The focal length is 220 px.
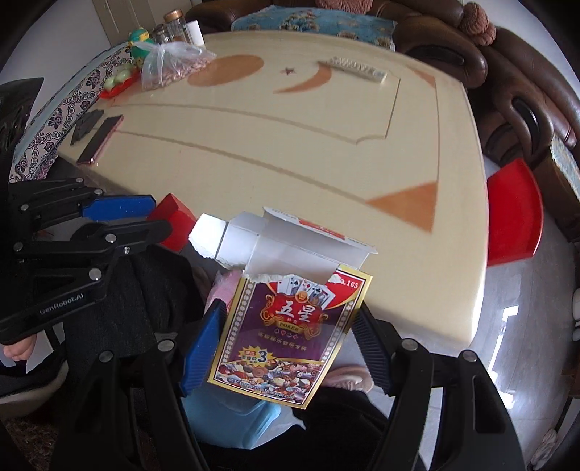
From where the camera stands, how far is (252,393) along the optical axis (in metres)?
0.105

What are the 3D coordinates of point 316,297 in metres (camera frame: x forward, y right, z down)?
(0.101, 0.014, 0.025)

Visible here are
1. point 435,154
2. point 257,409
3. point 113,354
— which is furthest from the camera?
point 257,409

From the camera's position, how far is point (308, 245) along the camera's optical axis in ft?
0.366

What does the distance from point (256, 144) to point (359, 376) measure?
63.1 cm

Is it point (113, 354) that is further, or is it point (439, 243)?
point (439, 243)

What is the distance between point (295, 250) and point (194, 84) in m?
0.554

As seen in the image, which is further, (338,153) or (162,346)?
(338,153)

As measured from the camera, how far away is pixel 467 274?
0.231m

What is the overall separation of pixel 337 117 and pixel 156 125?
0.370 meters

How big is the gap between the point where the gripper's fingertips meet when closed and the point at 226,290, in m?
0.365

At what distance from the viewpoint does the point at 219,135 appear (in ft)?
1.089

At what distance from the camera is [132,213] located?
139 mm

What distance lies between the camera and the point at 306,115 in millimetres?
337

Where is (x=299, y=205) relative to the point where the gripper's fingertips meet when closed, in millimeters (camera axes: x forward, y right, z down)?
(147, 15, -86)

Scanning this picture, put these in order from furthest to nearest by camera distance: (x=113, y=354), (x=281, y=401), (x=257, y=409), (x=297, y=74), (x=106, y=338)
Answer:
(x=257, y=409) > (x=297, y=74) > (x=106, y=338) > (x=281, y=401) > (x=113, y=354)

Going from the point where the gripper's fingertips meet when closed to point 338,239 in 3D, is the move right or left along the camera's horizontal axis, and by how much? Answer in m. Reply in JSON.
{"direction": "right", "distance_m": 0.025}

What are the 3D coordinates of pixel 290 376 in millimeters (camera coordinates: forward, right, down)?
(104, 2, 70)

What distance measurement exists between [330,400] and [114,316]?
0.451 meters

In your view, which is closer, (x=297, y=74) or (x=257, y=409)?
(x=297, y=74)

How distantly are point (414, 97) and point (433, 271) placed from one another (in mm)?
402

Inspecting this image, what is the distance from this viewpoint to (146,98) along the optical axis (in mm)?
427

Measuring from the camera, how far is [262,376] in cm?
10.4

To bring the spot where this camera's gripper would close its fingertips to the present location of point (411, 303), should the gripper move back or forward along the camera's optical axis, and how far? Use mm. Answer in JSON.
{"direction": "forward", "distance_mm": 98}

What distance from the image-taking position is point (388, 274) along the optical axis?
0.241 m

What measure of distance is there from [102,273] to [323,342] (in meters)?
0.118

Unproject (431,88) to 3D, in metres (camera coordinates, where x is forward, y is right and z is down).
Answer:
(0.382, 0.379, -0.408)
